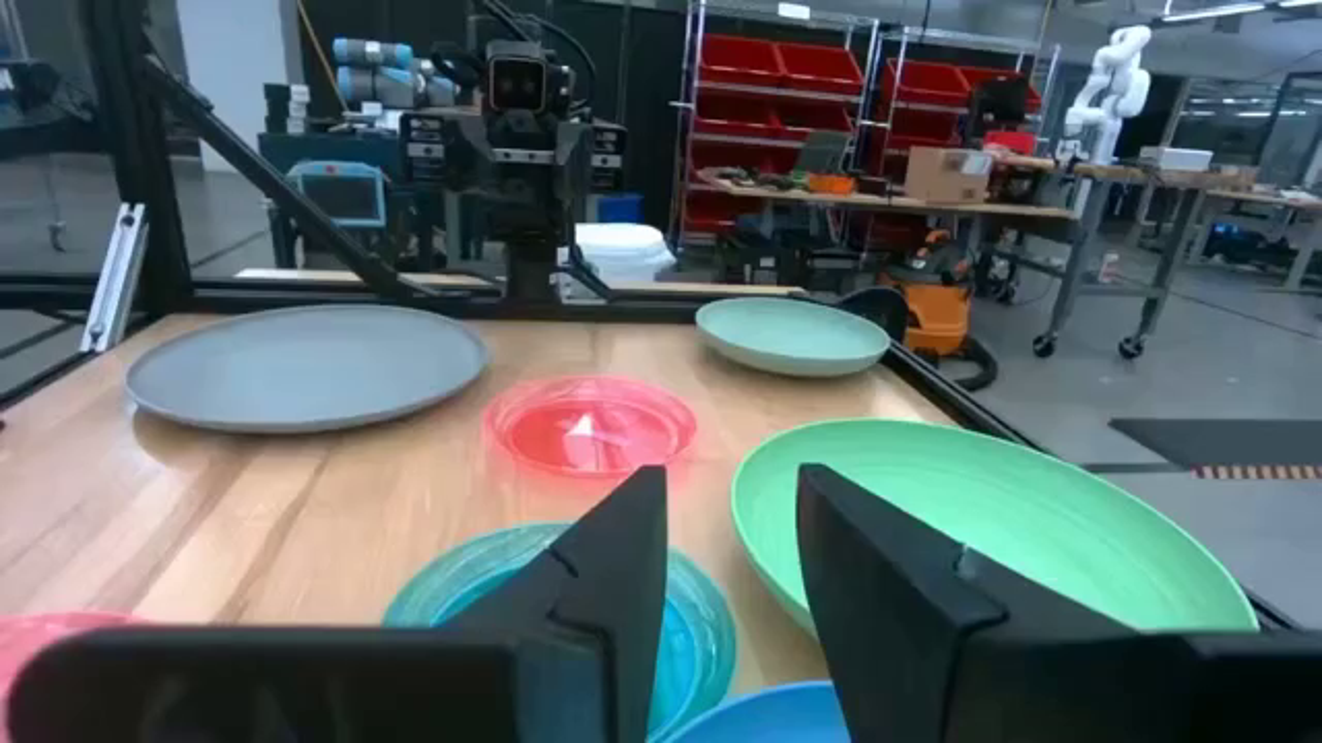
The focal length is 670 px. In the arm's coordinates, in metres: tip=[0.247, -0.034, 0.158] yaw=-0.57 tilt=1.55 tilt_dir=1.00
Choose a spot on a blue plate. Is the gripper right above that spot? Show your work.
Blue plate: at (695, 653)
Where the gripper would land: below the picture
Error right in the picture ≈ 0.017 m
Error up in the picture ≈ 0.144 m
Picture right, in the arm's axes = (cos(yaw), sin(yaw)) = (cos(-0.57), sin(-0.57)) = (0.842, -0.540)
Picture up, in the arm's axes = (-sin(yaw), cos(yaw)) = (0.540, 0.842)
Move = error right * picture right + error up * picture up = 0.017 * (0.842, -0.540) + 0.144 * (0.540, 0.842) = (0.092, 0.112) m
Target = tip + move = (0.247, -0.034) + (0.092, 0.112) = (0.339, 0.078) m
Distance to move = sqrt(0.092^2 + 0.112^2) = 0.145 m
Lined up (within 0.02 m)? 0.145 >= 0.02, so no
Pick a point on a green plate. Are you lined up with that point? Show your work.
Green plate: at (1040, 514)
Where the gripper would land: below the picture
Error right in the picture ≈ 0.233 m
Error up in the picture ≈ 0.255 m
Picture right, in the arm's axes = (cos(yaw), sin(yaw)) = (cos(-0.57), sin(-0.57)) = (0.842, -0.540)
Picture up, in the arm's axes = (-sin(yaw), cos(yaw)) = (0.540, 0.842)
Move = error right * picture right + error up * picture up = 0.233 * (0.842, -0.540) + 0.255 * (0.540, 0.842) = (0.334, 0.089) m
Target = tip + move = (0.247, -0.034) + (0.334, 0.089) = (0.581, 0.055) m
Distance to move = sqrt(0.334^2 + 0.089^2) = 0.346 m
Lined up (within 0.02 m)? 0.346 >= 0.02, so no
